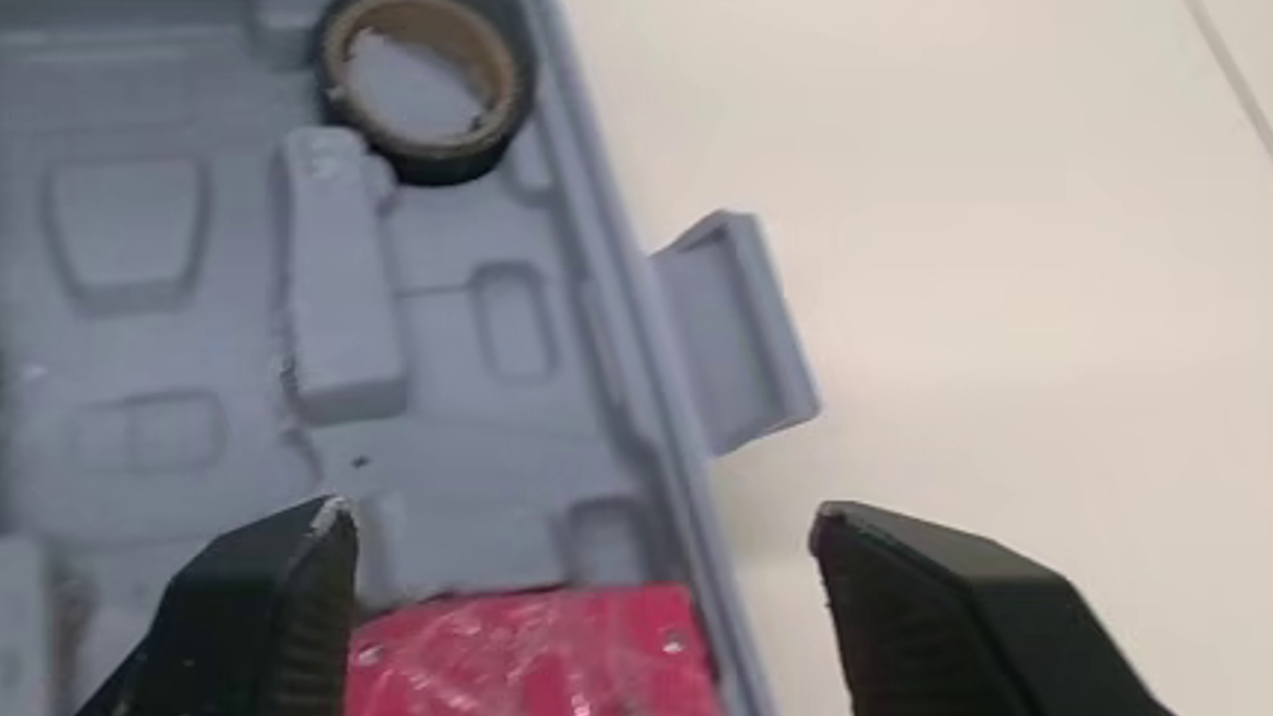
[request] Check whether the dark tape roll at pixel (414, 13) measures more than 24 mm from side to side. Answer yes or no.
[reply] yes
